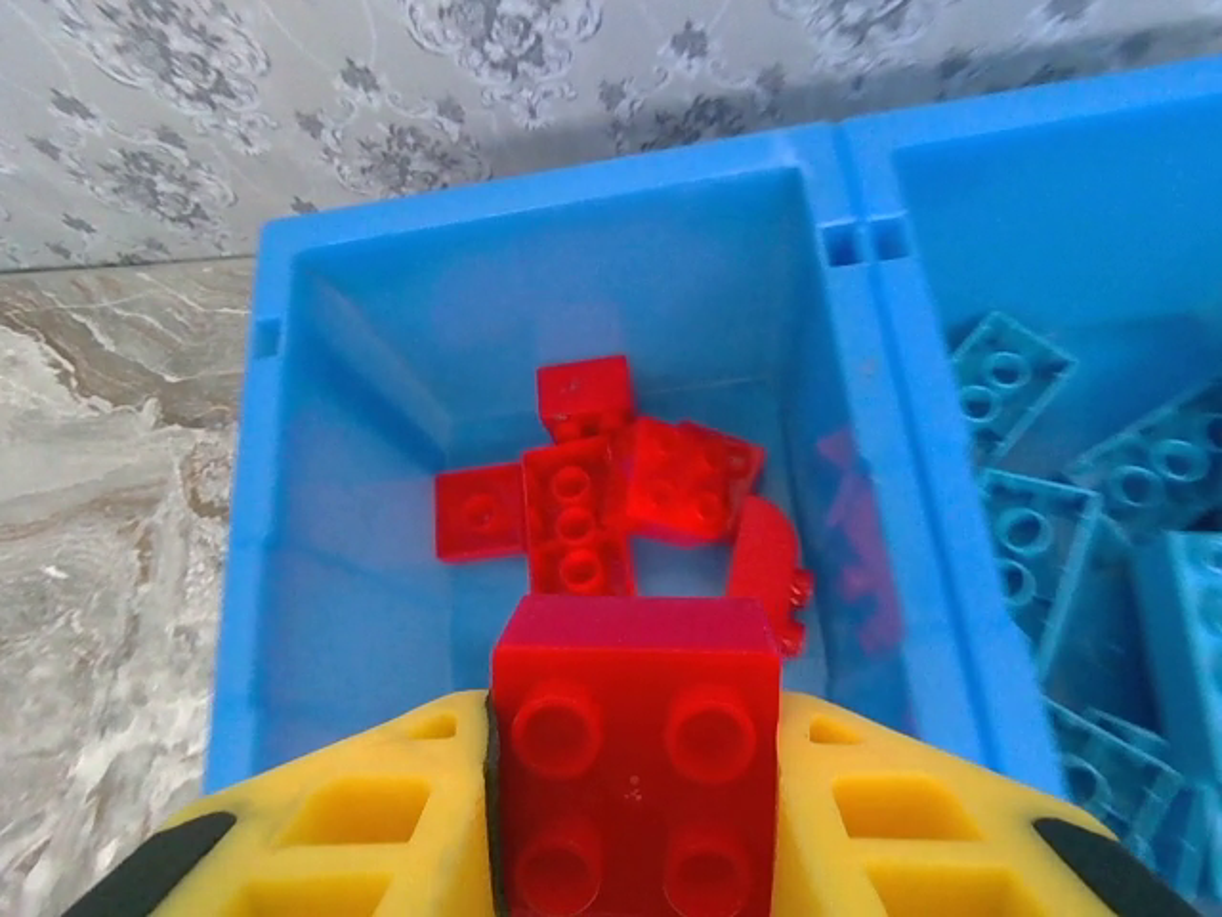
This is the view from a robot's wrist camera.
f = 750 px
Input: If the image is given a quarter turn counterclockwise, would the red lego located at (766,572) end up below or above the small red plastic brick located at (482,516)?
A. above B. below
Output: A.
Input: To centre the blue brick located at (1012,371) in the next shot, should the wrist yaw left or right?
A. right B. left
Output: A.
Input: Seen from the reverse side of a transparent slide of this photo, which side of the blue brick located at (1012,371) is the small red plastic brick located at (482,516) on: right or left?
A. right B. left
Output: A.
